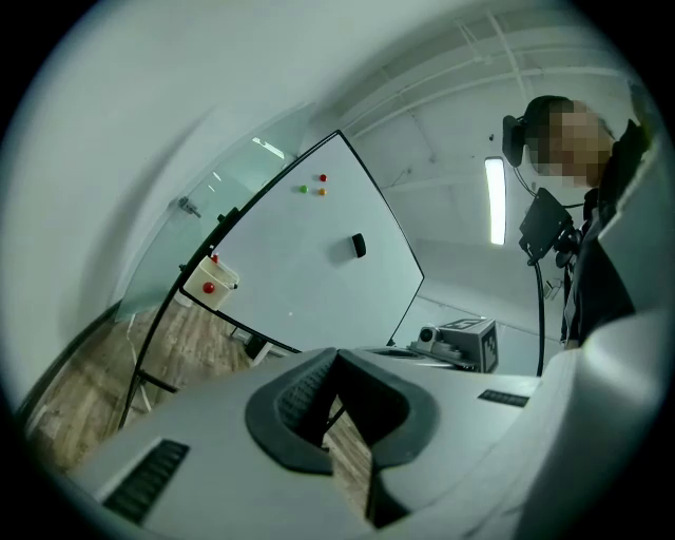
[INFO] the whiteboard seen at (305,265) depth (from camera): 24 inches
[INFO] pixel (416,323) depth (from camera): 117 inches
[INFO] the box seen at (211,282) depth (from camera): 14 inches
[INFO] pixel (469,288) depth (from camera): 103 inches
